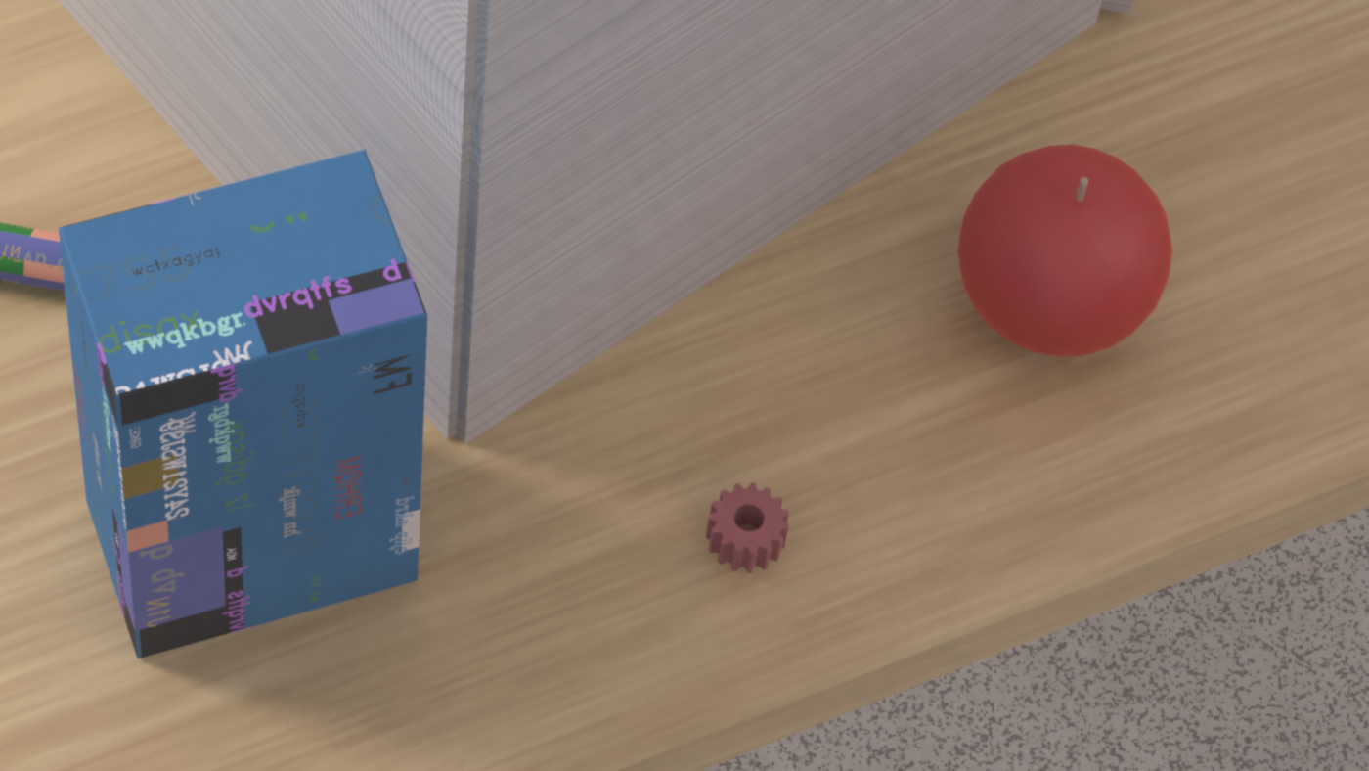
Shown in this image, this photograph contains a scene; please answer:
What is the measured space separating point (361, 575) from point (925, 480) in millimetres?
187

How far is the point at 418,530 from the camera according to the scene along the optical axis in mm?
1325

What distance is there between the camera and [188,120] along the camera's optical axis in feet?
4.645

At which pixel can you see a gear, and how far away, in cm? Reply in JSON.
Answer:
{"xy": [751, 514], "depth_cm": 136.8}

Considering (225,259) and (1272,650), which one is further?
(1272,650)

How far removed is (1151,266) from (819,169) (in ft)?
0.381

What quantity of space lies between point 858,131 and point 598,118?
163 mm

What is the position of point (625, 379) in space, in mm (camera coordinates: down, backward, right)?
(-2, -1398, -19)

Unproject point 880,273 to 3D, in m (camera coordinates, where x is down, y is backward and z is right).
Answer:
(-0.037, -1.425, 0.065)

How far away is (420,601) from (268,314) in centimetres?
17.0

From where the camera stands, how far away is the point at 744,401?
1397 millimetres

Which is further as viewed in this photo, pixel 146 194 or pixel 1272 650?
pixel 1272 650

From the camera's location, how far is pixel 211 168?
1.423 metres

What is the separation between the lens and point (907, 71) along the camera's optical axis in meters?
1.402

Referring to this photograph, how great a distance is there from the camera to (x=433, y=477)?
4.509 feet

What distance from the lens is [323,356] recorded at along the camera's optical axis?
121.4 centimetres

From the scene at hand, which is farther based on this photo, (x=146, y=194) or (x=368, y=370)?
(x=146, y=194)

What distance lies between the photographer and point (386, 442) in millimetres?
1270
